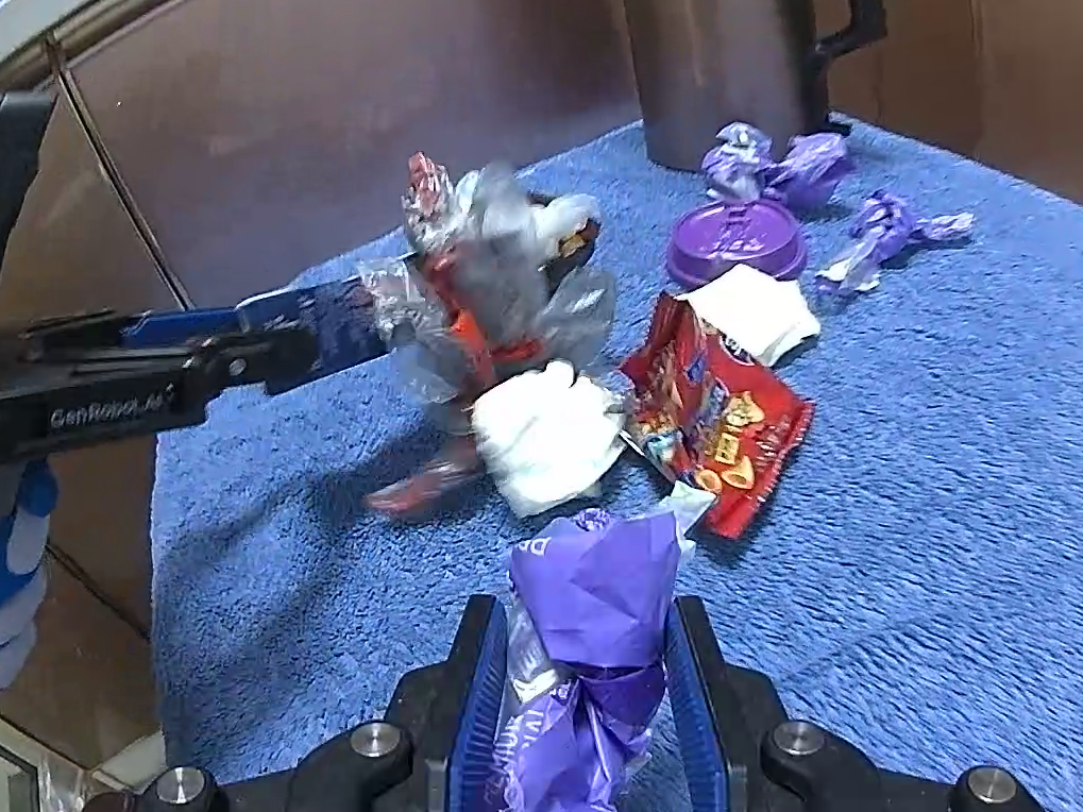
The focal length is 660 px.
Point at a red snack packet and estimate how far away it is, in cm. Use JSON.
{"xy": [721, 423], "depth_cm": 23.6}
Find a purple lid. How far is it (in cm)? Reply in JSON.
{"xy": [721, 236], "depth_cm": 34.7}
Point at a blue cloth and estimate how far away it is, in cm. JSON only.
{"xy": [1021, 543], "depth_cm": 19.5}
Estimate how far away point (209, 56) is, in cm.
36.1
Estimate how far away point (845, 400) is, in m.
0.265
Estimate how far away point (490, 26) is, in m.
0.461
